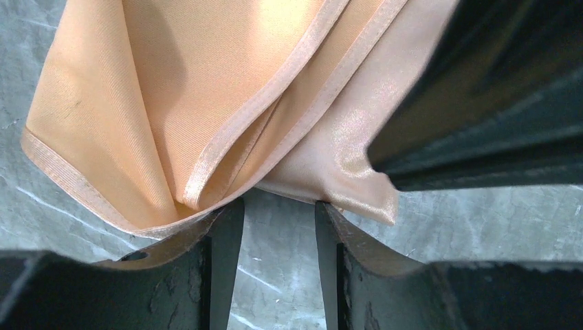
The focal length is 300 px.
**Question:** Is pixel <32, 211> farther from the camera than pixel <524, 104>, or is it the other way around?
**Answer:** pixel <32, 211>

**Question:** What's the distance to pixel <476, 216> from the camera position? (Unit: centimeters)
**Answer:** 15.2

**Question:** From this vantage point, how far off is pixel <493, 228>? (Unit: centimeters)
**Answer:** 15.3

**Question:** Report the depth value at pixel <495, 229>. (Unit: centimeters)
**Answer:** 15.3

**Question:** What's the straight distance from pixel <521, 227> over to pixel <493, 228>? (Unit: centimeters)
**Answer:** 1.4

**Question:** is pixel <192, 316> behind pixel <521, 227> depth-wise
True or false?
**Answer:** false

